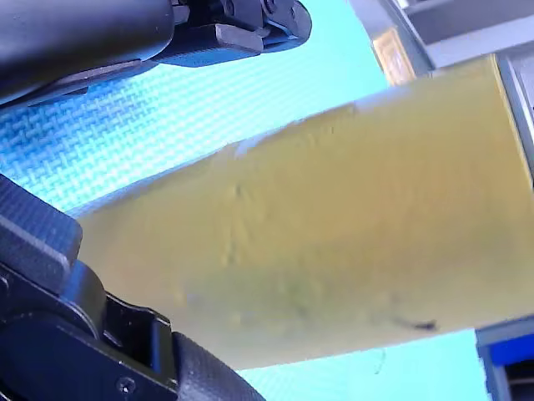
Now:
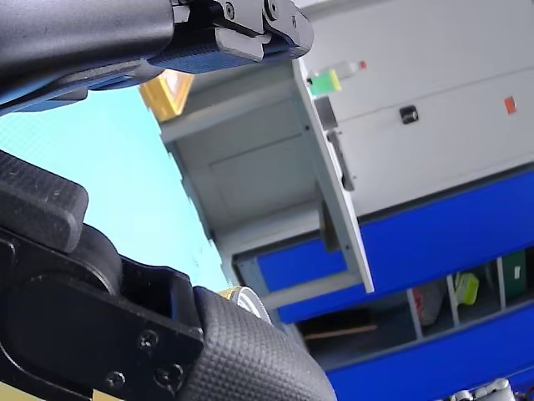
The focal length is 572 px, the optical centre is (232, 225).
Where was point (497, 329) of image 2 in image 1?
out of view
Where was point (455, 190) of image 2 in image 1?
out of view
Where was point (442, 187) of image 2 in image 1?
out of view
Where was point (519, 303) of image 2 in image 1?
out of view
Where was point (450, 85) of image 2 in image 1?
out of view
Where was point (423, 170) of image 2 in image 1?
out of view
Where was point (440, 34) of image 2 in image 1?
out of view
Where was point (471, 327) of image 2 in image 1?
out of view
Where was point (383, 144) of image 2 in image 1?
out of view
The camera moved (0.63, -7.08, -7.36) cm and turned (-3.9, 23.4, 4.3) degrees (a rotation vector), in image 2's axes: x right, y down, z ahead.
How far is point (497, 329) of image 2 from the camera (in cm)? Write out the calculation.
In image 1: out of view, so can't triangulate
Depth by eye ≈ 296.4 cm
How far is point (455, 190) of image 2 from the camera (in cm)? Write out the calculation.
In image 1: out of view, so can't triangulate
Depth by eye ≈ 248.0 cm
